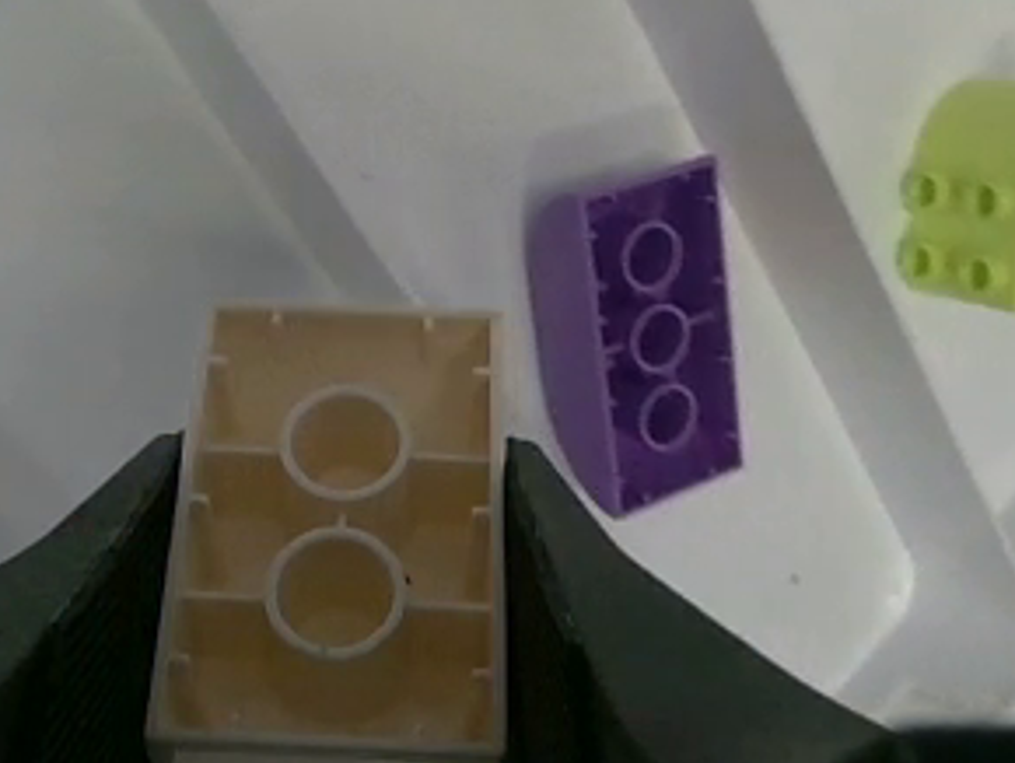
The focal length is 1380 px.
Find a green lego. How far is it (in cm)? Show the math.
Pixel: (1006, 148)
Edges: (984, 304), (1008, 81)
Size in the image = √((1008 − 984)² + (304 − 81)²) = 224 px
True size ≈ 5.0 cm
Depth = focal length × true size / size in the image = 1380 × 5.0 / 224 = 30.8 cm
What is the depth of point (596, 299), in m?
0.247
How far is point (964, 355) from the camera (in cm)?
33.2
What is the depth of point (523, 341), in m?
0.267
